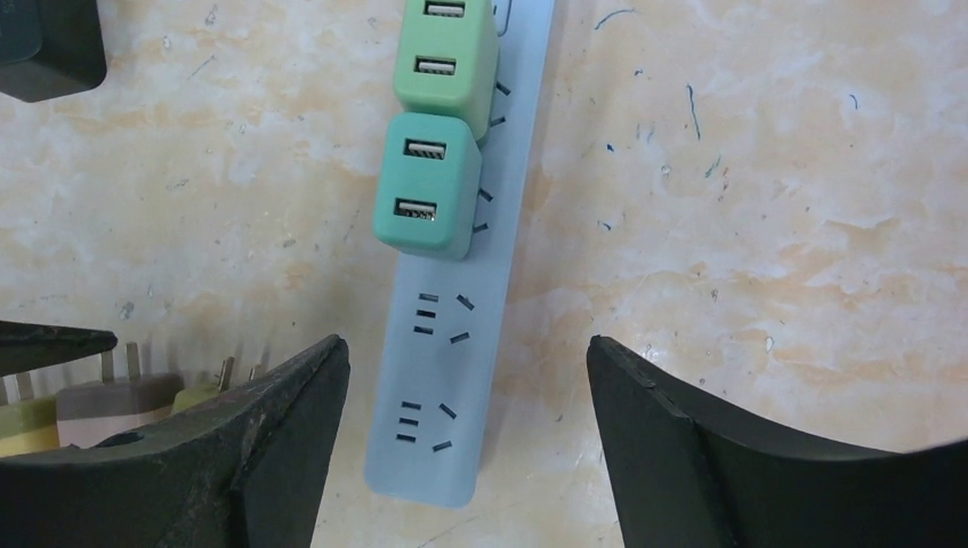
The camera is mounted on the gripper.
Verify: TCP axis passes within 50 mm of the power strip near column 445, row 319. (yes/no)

Yes

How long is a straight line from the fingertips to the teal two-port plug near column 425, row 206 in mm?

Approximately 44 mm

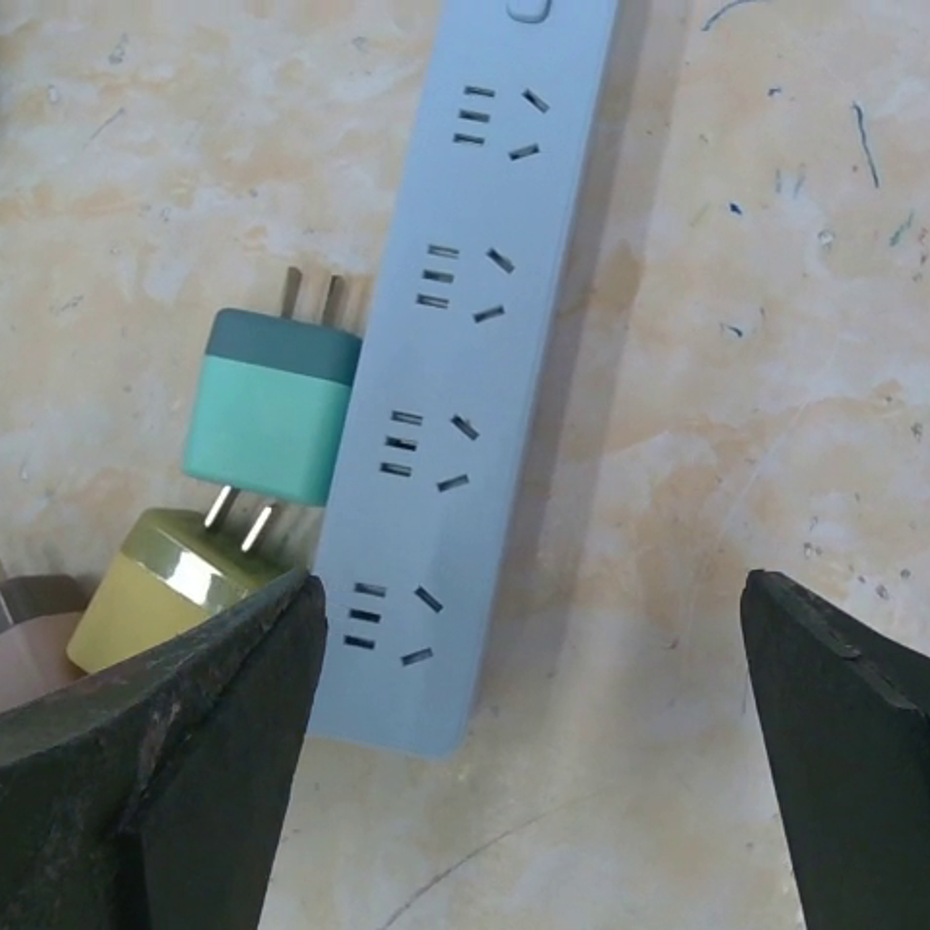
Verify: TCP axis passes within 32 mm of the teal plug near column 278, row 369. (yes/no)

No

